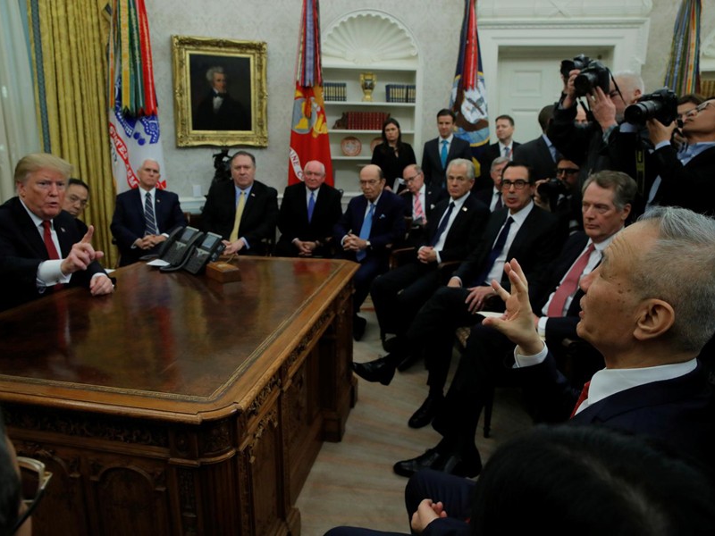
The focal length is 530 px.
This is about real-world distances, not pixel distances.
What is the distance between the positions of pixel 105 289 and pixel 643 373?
210cm

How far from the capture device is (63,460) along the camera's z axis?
56.4 inches

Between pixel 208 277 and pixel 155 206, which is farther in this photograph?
pixel 155 206

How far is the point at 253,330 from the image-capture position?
74.5 inches

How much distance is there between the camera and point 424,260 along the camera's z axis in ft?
12.6

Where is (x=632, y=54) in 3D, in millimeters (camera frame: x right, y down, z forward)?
(3010, -2337, 5935)

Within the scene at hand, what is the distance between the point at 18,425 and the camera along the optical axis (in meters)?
1.41

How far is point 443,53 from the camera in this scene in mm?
6189

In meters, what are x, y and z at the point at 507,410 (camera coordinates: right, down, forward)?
(0.88, 0.84, 3.17)

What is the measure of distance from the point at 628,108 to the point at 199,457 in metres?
2.11

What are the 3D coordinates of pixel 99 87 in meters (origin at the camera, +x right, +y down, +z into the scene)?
(-2.48, -1.74, 5.07)

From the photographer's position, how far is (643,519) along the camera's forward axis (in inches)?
18.9

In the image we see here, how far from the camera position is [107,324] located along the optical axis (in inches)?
75.5

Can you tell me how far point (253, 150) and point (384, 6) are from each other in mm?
2200

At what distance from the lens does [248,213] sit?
15.4 ft

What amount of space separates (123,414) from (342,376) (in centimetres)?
171

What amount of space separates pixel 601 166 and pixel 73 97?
4482mm

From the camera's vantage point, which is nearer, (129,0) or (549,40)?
(129,0)

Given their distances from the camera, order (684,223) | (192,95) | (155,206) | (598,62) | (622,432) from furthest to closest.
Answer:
(192,95), (155,206), (598,62), (684,223), (622,432)

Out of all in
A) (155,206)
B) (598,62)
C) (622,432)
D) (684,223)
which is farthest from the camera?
(155,206)

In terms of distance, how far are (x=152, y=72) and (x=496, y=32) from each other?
3.72m

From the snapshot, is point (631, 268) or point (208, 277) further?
point (208, 277)

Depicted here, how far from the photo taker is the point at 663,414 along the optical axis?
1061mm
